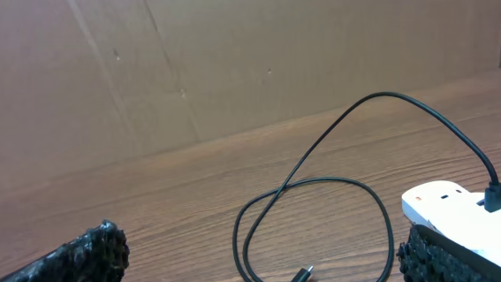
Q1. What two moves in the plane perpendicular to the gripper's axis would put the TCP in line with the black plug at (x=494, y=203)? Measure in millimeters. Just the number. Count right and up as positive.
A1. (182, -76)

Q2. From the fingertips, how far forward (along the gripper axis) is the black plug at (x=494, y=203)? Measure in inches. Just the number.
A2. 4.5

